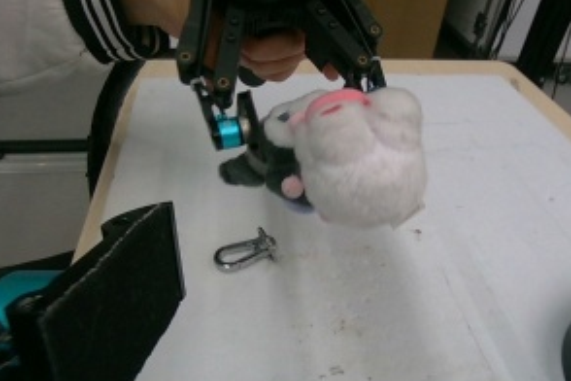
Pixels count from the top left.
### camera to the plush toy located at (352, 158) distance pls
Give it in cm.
Around 14.8 cm

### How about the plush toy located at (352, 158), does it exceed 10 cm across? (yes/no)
No

